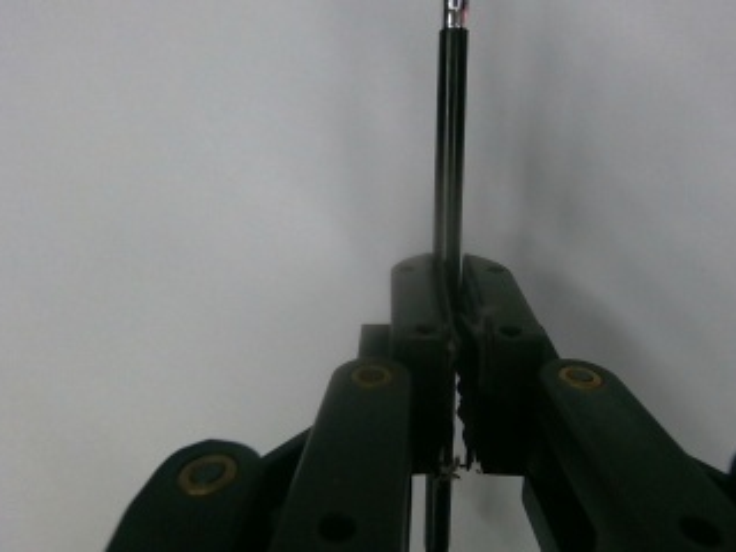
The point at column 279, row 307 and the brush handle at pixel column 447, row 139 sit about 3.0 inches from each other.
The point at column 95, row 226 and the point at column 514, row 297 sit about 5.1 inches from each other.
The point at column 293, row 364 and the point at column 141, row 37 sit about 4.4 inches from each other.
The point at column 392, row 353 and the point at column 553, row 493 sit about 1.2 inches from each other.
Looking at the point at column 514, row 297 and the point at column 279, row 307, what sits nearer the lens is the point at column 514, row 297.
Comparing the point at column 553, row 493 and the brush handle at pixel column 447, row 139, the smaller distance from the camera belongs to the point at column 553, row 493.
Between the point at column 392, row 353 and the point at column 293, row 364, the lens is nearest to the point at column 392, row 353.
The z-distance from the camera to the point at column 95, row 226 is 6.2 inches.
